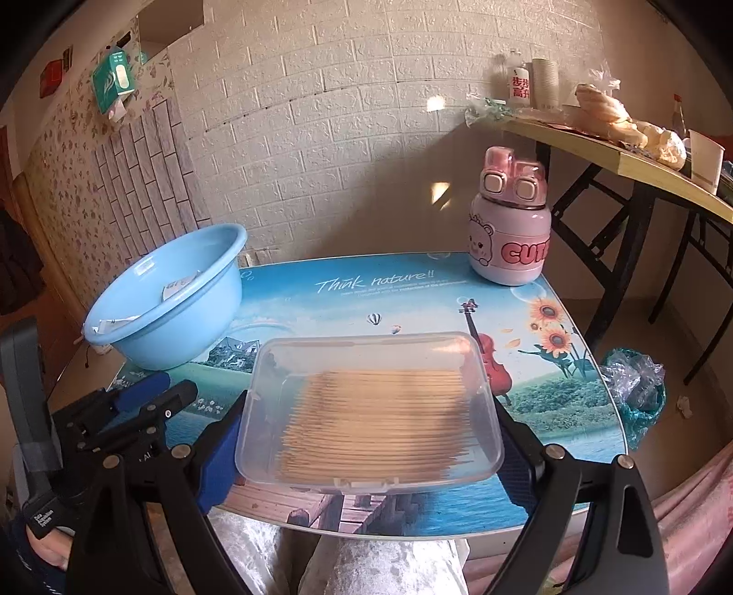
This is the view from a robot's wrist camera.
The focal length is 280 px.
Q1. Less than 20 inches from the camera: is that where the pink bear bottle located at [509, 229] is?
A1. yep

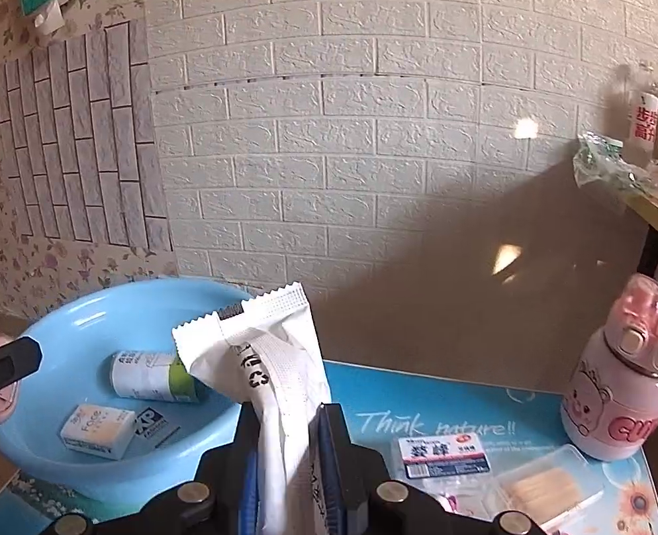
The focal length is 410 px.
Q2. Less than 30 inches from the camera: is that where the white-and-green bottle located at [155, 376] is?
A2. yep

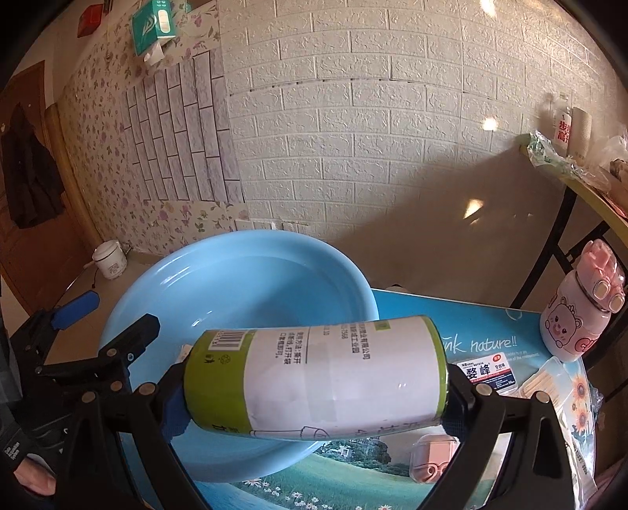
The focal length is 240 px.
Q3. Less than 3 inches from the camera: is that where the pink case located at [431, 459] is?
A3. nope

